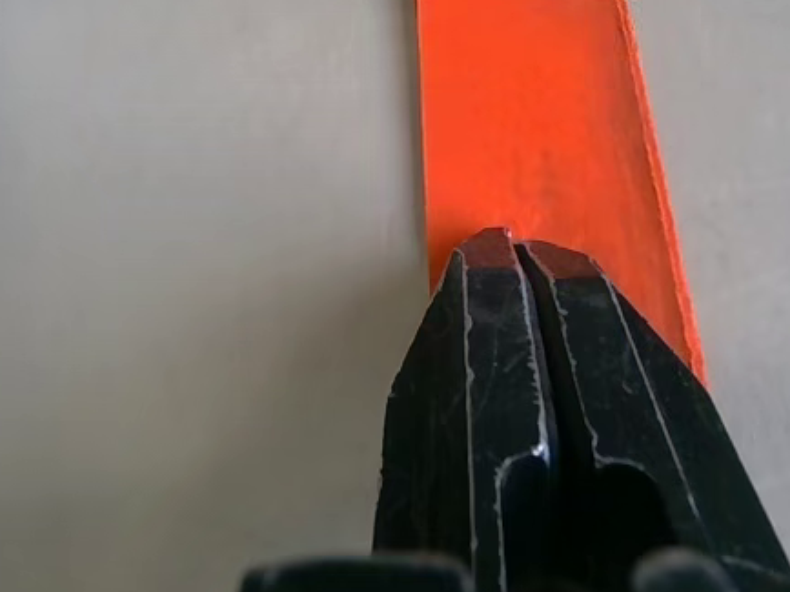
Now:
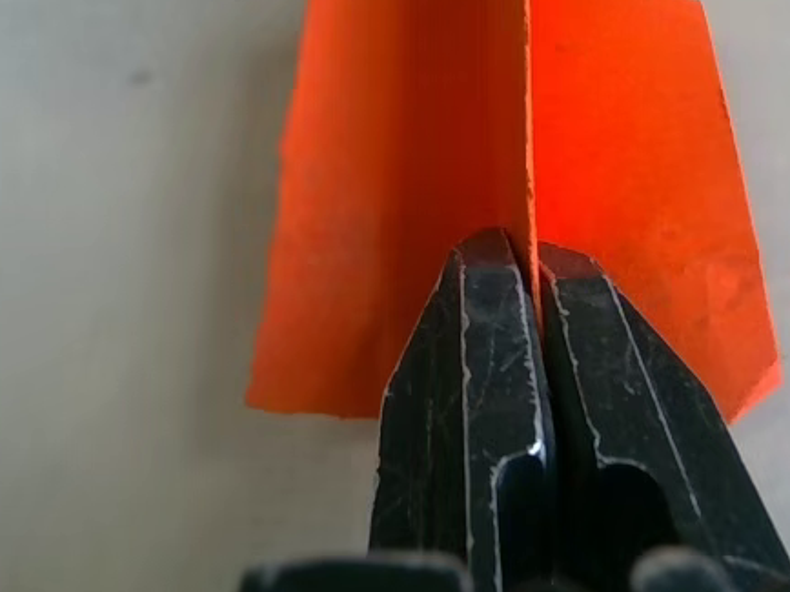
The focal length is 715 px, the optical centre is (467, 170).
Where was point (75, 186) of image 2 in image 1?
[320, 100]
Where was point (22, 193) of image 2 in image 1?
[266, 106]
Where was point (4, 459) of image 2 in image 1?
[302, 378]
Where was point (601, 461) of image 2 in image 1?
on the gripper
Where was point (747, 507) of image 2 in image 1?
on the gripper
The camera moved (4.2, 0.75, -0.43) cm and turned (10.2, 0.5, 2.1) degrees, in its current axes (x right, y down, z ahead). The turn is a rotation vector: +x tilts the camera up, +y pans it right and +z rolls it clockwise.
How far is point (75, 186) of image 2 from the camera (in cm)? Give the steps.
Match in image 1: (320, 100)
Lens distortion: small
Corrected for the turn = (320, 100) rotated by (-10.2, -0.5, -2.1) degrees = (313, 233)
Disparity in x = 313 - 75 = 238 px
Pixels from centre = 313 - 467 = -154 px
Depth = (focal length * move right - pixels from centre * move ahead) / disparity = (715 * 4.2 - (-154) * (-0.43)) / 238 = (3003 - 66.22) / 238 = 2936.78 / 238 = 12.3 cm
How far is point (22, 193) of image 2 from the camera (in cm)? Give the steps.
Match in image 1: (266, 106)
Lens distortion: small
Corrected for the turn = (266, 106) rotated by (-10.2, -0.5, -2.1) degrees = (259, 241)
Disparity in x = 259 - 22 = 237 px
Pixels from centre = 259 - 467 = -208 px
Depth = (focal length * move right - pixels from centre * move ahead) / disparity = (715 * 4.2 - (-208) * (-0.43)) / 237 = (3003 - 89.44) / 237 = 2913.56 / 237 = 12.3 cm
